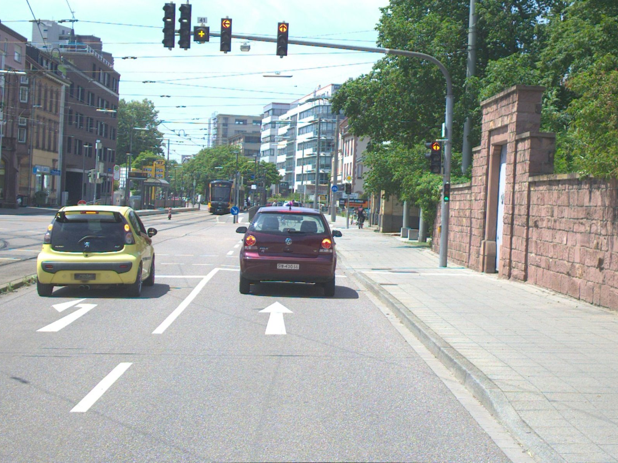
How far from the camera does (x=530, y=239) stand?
25.5m

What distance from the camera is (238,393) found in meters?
10.7

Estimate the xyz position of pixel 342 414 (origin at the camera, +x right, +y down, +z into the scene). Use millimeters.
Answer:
(242, 1335, 9719)

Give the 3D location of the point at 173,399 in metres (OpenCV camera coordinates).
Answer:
(-1.07, 1.31, 10.43)

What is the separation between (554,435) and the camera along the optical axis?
8.72 meters

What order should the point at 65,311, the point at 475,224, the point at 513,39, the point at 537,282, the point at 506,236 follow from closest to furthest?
the point at 65,311 < the point at 537,282 < the point at 506,236 < the point at 475,224 < the point at 513,39

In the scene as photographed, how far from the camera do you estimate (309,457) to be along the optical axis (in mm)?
8004

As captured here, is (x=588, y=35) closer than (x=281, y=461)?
No

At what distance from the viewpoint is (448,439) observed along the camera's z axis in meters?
8.71

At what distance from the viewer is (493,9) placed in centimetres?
4063

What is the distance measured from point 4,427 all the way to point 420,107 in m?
36.3

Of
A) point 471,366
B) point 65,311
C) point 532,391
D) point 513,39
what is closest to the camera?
point 532,391

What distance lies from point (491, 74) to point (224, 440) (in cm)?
3816

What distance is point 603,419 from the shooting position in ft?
30.5

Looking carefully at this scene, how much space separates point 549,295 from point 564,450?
13216mm

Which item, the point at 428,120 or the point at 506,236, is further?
the point at 428,120

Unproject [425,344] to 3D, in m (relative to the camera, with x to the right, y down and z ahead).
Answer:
(1.30, 1.25, 14.76)

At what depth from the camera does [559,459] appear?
26.3ft

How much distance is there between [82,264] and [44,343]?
6.53 metres

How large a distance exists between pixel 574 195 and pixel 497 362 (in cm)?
1044

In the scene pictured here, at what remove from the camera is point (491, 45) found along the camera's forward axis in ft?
150

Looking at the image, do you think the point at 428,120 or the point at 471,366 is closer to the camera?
the point at 471,366

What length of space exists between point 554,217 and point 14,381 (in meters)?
14.1
